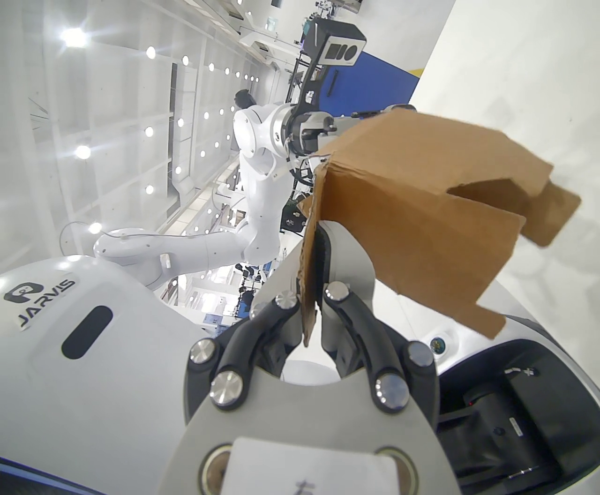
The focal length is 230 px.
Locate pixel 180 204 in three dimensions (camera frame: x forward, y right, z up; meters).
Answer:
(6.167, -3.530, 0.990)

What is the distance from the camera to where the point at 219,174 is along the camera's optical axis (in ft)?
21.892

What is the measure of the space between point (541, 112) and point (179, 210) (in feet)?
23.168

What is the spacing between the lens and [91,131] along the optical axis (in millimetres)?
3587

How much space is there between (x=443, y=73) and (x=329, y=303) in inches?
24.95

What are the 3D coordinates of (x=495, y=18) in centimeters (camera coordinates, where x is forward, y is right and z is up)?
(37.4, 33.8, 40.4)

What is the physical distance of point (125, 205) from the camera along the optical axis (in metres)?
4.724

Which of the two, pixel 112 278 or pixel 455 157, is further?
pixel 112 278

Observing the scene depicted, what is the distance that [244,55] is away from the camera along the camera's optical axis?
20.691 ft

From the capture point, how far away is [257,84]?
6397mm

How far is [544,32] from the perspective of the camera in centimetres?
28.2

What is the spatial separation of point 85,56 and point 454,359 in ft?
18.188

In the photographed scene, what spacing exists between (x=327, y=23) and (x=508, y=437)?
86.0cm

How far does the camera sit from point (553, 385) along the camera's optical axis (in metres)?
0.447

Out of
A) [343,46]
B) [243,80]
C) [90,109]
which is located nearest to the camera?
[343,46]

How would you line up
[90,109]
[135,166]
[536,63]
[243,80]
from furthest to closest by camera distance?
[243,80] > [135,166] > [90,109] > [536,63]

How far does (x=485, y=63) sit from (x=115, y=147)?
5.665 m

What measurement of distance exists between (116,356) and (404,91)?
1.679 m

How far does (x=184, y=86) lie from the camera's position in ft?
16.934

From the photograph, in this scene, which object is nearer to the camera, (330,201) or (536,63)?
(330,201)

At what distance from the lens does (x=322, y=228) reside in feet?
0.389

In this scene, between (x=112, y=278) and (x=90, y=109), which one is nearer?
(x=112, y=278)

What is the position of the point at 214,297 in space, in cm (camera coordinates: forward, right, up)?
(530.9, -220.4, -136.0)
